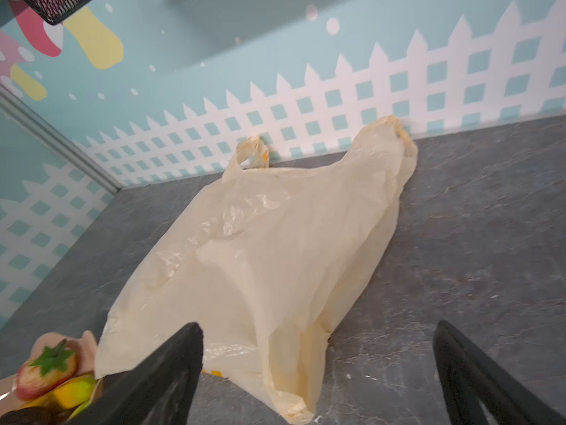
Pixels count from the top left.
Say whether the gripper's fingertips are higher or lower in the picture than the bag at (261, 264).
lower

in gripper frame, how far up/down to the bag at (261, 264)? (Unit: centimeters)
5.5 centimeters down

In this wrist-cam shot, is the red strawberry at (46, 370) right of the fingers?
no

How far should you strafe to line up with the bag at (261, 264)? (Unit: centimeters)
4.9 centimeters to the left

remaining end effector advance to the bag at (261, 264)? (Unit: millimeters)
108 millimeters

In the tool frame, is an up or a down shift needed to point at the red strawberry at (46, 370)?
down

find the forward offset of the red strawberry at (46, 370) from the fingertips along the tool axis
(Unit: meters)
0.120 meters

